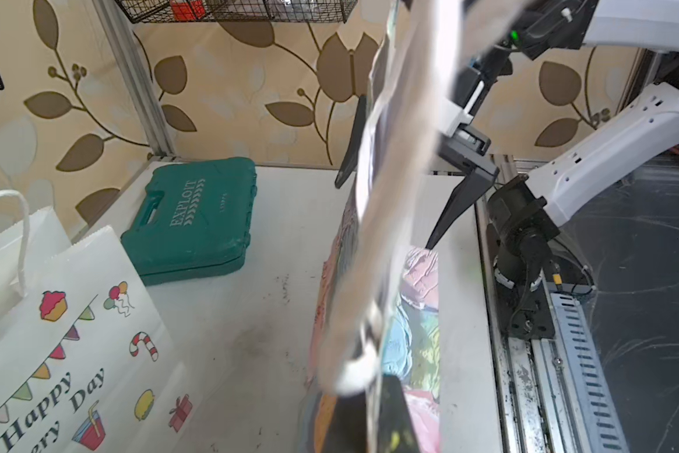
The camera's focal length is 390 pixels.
Hit the green tool case at (184, 239) from its right side, as seen in the image: would it move toward the picture's middle? Answer: no
For someone standing behind the camera and looking the same way, is the green tool case at (184, 239) to their left or right? Answer: left
